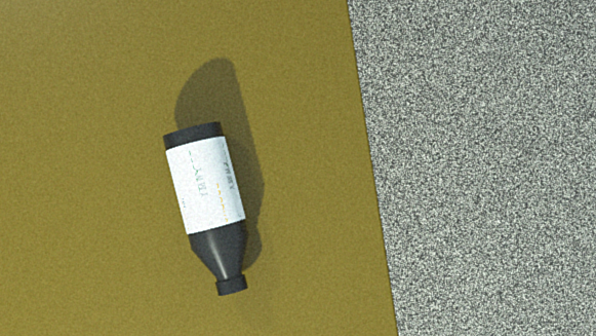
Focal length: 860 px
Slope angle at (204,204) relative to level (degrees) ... 7
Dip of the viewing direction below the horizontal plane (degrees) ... 88
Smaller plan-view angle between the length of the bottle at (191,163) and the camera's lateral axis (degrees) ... 75
